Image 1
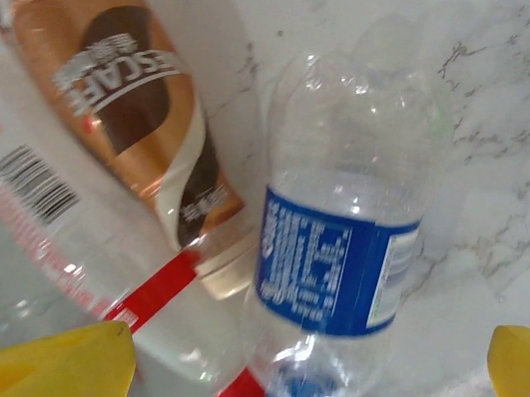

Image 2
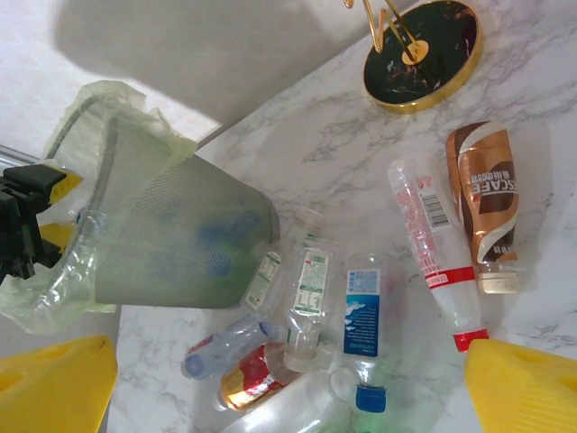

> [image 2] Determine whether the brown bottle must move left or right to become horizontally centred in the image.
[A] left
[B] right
[A] left
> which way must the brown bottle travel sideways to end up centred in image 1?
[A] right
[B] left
[A] right
